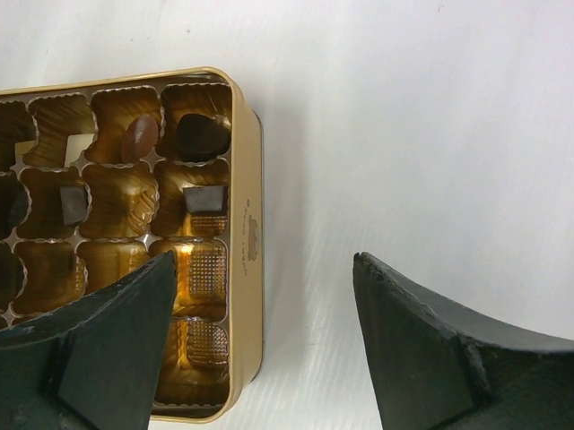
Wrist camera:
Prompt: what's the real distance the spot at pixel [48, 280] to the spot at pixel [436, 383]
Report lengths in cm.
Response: Straight line: 22.4 centimeters.

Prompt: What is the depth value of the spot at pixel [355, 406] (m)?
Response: I'd say 0.221 meters.

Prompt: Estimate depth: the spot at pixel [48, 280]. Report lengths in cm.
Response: Roughly 22.2 centimeters.

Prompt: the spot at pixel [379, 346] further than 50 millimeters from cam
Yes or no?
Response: yes

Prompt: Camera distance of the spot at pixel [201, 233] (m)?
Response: Approximately 0.239 meters.

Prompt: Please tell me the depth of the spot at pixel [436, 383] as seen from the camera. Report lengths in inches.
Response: Roughly 3.1 inches from the viewpoint.

